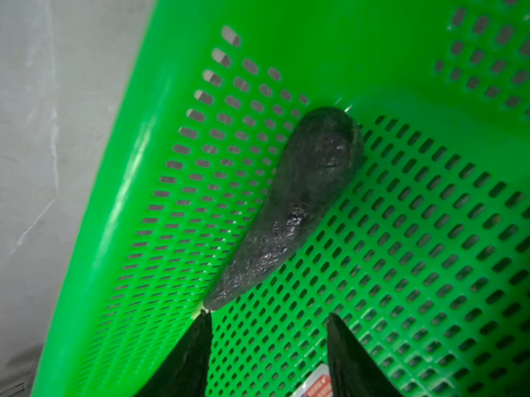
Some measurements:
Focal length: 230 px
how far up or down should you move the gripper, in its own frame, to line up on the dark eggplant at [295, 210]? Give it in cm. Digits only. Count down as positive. -3.0
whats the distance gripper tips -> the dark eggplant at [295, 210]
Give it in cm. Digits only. 5.0
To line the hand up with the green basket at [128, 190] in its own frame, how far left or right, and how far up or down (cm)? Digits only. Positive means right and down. -5.8, -5.0
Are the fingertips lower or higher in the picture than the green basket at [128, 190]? lower
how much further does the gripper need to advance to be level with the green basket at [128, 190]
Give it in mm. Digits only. 19
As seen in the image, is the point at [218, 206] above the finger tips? yes
